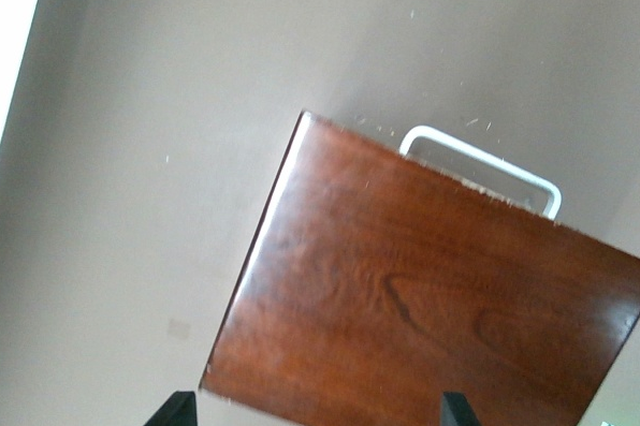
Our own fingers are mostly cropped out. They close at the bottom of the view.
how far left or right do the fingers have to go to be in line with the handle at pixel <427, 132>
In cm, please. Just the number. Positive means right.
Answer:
11.8
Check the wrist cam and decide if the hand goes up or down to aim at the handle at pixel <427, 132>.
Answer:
up
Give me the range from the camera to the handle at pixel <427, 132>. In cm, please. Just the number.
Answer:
53.3
